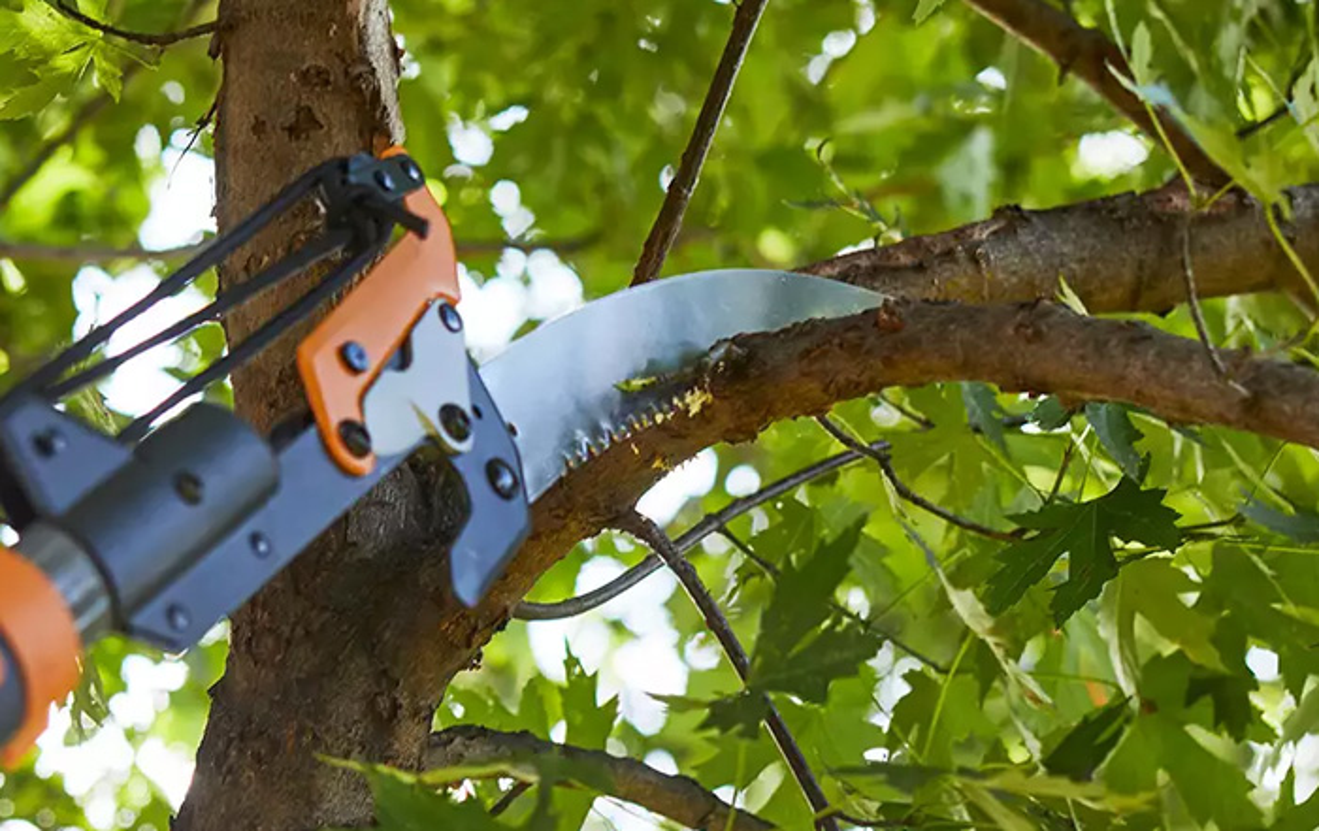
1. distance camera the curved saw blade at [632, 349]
In camera coordinates, the curved saw blade at [632, 349] has a depth of 99.5 cm.
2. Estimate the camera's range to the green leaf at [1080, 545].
The camera's distance to the green leaf at [1080, 545] comes out to 102.5 cm.
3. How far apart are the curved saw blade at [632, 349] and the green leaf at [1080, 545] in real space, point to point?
The distance from the curved saw blade at [632, 349] to the green leaf at [1080, 545] is 21.2 cm.
